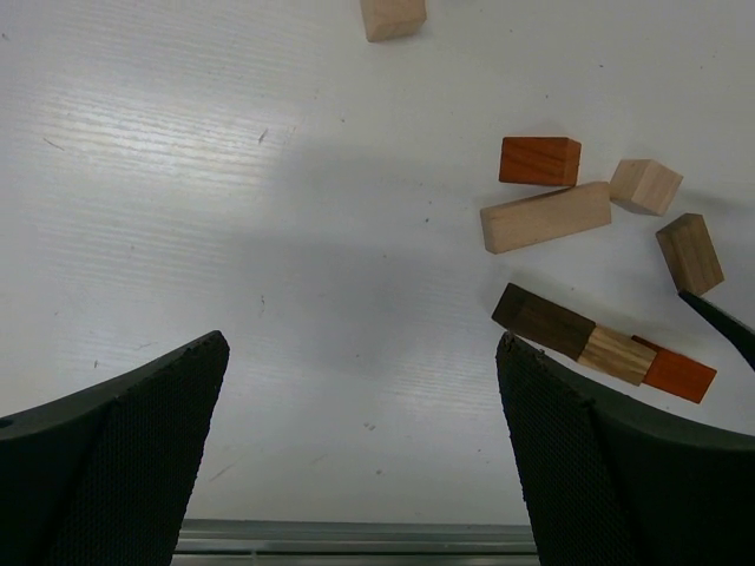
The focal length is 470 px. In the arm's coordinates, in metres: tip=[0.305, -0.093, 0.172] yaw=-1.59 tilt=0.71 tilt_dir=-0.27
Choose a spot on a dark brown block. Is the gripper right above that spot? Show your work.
Dark brown block: at (525, 313)
Where the gripper would land: (317, 265)
Gap right in the picture ≈ 0.135 m
Gap up in the picture ≈ -0.030 m
Picture right, in the arm's axes = (cos(yaw), sin(yaw)) = (cos(-1.59), sin(-1.59)) = (-0.019, -1.000)
Picture up, in the arm's axes = (-sin(yaw), cos(yaw)) = (1.000, -0.019)
Move = gap right × picture right + gap up × picture up = 0.135 × (-0.019, -1.000) + (-0.030) × (1.000, -0.019) = (-0.033, -0.134) m
Goal = tip + move = (0.305, -0.093) + (-0.033, -0.134) = (0.272, -0.227) m
Distance to move = √((-0.033)² + (-0.134)²) = 0.138 m
Lined up (within 0.02 m)? 0.138 ≥ 0.02, so no
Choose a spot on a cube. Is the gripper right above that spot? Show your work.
Cube: at (643, 185)
Where the gripper would land: (317, 265)
Gap right in the picture ≈ 0.211 m
Gap up in the picture ≈ 0.054 m
Picture right, in the arm's axes = (cos(yaw), sin(yaw)) = (cos(-1.59), sin(-1.59)) = (-0.019, -1.000)
Picture up, in the arm's axes = (-sin(yaw), cos(yaw)) = (1.000, -0.019)
Move = gap right × picture right + gap up × picture up = 0.211 × (-0.019, -1.000) + 0.054 × (1.000, -0.019) = (0.050, -0.212) m
Goal = tip + move = (0.305, -0.093) + (0.050, -0.212) = (0.355, -0.305) m
Distance to move = √(0.050² + (-0.212)²) = 0.218 m
Lined up (within 0.02 m)? 0.218 ≥ 0.02, so no
